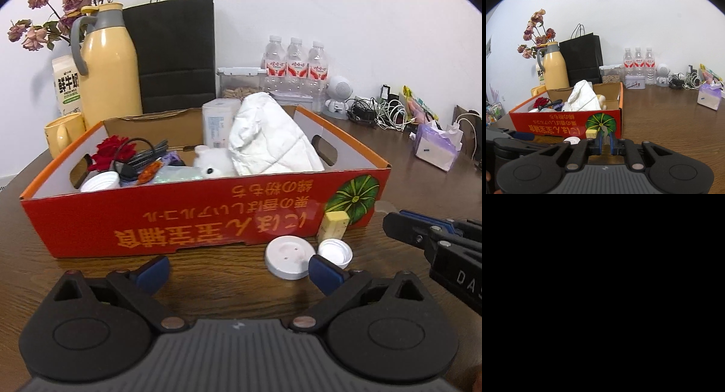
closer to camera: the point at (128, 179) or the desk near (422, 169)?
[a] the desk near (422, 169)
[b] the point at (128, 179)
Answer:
b
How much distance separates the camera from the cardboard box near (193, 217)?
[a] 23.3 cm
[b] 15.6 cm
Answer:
b
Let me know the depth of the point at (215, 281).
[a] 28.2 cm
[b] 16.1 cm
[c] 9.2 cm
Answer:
b
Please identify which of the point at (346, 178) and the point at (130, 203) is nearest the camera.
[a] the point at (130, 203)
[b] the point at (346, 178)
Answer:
a
